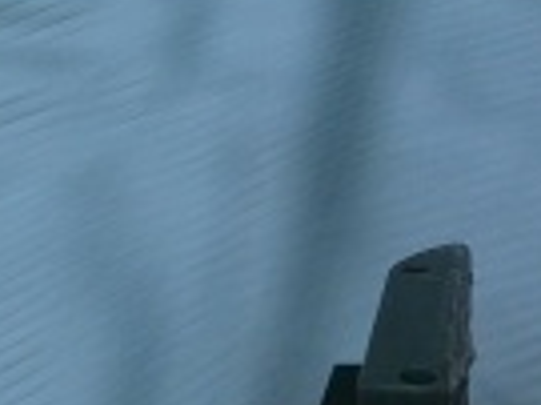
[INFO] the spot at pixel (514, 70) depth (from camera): 0.16 metres
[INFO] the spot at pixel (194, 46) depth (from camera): 0.18 metres
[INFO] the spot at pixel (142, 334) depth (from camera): 0.14 metres
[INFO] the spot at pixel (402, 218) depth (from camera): 0.14 metres
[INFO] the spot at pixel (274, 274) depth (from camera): 0.14 metres
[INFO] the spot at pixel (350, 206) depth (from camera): 0.15 metres
